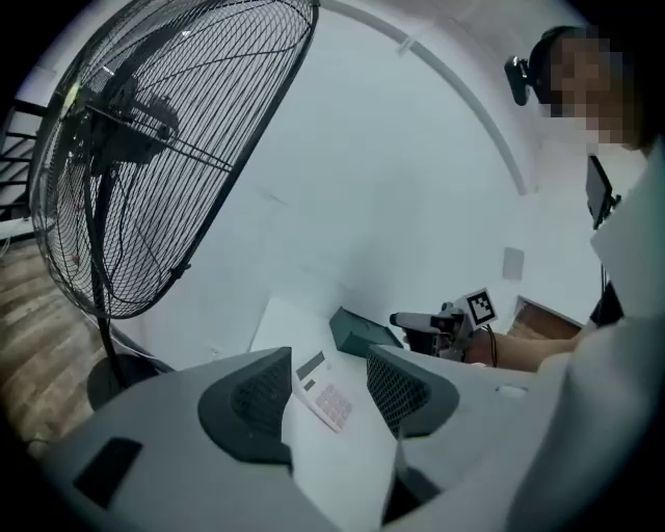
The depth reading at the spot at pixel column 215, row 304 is 19.7 inches.
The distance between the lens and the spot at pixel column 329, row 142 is 17.9 inches.
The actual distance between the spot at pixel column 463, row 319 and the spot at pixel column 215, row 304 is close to 28.7 inches.
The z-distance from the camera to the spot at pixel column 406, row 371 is 2.7 inches.
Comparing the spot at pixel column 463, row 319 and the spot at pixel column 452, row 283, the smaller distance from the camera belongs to the spot at pixel column 463, row 319.
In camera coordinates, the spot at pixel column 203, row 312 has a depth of 19.4 inches.
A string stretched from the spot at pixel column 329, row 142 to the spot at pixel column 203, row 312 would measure 30.6 inches.
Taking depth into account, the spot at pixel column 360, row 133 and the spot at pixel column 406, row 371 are 26.4 inches apart.
